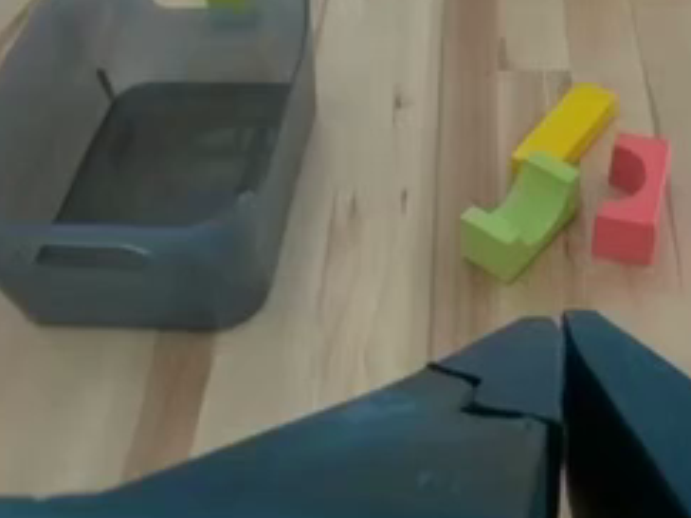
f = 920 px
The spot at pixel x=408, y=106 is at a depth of 52.6 centimetres.
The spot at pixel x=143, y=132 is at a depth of 53.8 centimetres.
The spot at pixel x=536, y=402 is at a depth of 7.9 centimetres.
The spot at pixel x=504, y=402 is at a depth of 7.9 centimetres.
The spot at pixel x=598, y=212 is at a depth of 45.9 centimetres.
